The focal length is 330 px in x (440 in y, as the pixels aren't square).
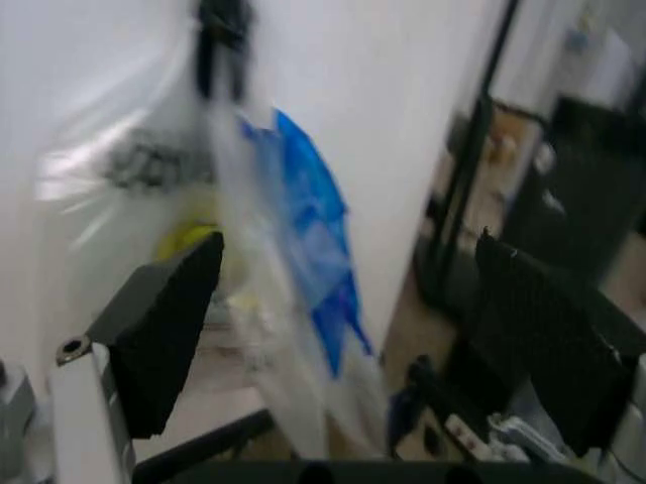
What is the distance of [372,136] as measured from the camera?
572 mm

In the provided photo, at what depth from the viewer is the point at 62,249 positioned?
0.31m

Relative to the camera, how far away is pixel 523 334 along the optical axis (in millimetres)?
101

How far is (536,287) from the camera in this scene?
0.10 m

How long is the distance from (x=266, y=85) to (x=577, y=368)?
1.346 feet

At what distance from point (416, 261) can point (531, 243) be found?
0.61m

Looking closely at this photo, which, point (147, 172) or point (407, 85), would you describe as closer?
point (147, 172)

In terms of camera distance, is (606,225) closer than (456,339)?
Yes

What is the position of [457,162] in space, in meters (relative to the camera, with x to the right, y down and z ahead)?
(0.551, -0.241, 1.325)

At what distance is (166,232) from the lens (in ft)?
1.25

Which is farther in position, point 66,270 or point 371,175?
point 371,175

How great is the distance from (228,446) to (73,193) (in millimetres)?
470

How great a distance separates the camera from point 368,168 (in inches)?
23.54

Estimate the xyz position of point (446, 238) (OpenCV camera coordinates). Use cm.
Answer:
(50.7, -1.2, 132.8)

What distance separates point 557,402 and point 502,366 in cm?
78.0

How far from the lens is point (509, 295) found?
10.7 cm

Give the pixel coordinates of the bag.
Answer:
(302, 271)

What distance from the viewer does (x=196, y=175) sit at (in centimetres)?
38.9
